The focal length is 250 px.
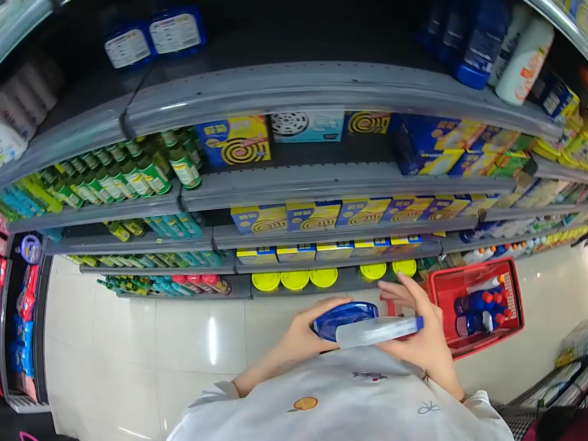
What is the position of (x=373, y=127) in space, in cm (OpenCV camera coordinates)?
(18.7, -21.8, 54.1)

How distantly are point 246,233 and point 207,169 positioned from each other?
0.235 meters

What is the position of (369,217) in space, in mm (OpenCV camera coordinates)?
(210, -9, 677)

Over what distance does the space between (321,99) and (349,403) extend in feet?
1.237

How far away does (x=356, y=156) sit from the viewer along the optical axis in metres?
0.542

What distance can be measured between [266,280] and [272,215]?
625 mm

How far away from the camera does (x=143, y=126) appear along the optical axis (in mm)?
289

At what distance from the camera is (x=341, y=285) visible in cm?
131.1

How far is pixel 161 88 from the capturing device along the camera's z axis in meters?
0.301

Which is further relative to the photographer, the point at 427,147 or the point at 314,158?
the point at 314,158

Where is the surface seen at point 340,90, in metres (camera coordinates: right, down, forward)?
(0.062, -0.169, 0.294)

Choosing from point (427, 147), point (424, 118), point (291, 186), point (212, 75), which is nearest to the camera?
point (212, 75)

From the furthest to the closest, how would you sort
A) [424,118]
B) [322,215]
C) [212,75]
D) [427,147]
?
[322,215] → [427,147] → [424,118] → [212,75]

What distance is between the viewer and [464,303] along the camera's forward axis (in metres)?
0.822

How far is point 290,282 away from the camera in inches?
46.34

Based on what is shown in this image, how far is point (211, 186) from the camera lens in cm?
50.7

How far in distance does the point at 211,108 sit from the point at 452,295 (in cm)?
108.8

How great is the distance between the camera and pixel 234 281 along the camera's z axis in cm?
125.4

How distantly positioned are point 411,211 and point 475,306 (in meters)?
0.559

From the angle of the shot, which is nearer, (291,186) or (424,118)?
(424,118)

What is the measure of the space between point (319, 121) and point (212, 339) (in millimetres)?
3764

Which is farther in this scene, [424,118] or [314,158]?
[314,158]

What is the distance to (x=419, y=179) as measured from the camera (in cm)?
52.0
